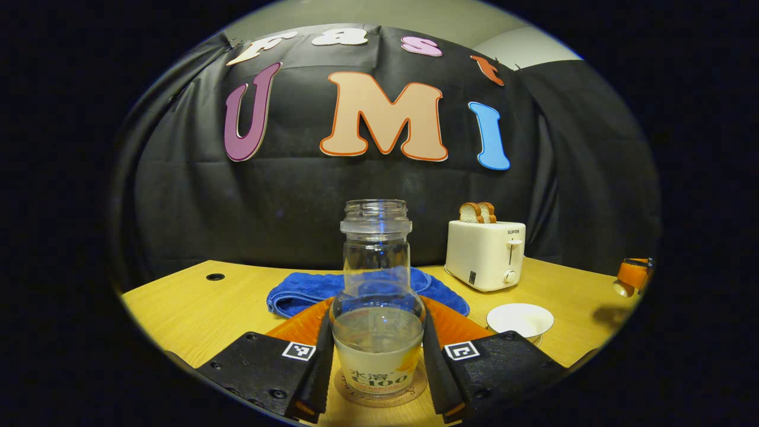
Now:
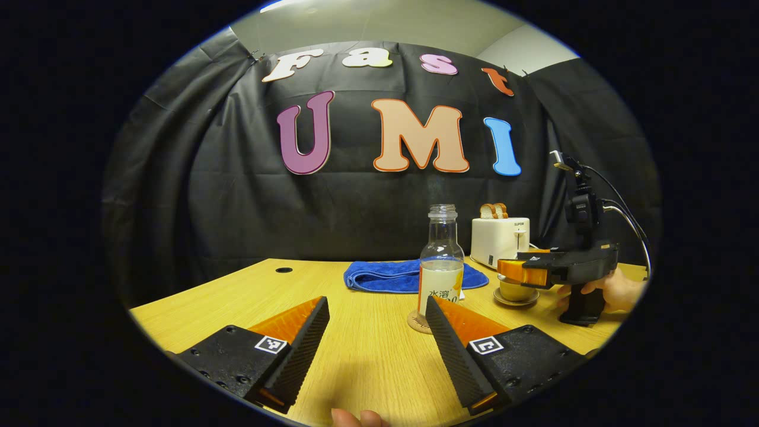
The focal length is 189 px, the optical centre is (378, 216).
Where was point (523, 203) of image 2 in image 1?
[511, 203]
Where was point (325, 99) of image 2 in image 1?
[270, 72]
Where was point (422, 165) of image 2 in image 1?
[386, 149]
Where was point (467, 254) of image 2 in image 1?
[440, 264]
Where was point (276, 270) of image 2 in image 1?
[207, 277]
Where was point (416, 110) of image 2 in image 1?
[385, 86]
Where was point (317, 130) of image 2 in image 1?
[256, 107]
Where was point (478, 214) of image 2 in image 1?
[456, 215]
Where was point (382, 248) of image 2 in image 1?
[331, 255]
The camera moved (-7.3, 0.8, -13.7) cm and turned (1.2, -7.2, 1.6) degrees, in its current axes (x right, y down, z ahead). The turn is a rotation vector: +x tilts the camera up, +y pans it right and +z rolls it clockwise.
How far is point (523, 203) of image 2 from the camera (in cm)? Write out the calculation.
Match in image 1: (511, 203)
Lens distortion: too large to triangulate
Depth ≈ 62.8 cm
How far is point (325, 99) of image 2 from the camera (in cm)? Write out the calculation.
Match in image 1: (270, 72)
Lens distortion: too large to triangulate
Depth ≈ 43.9 cm
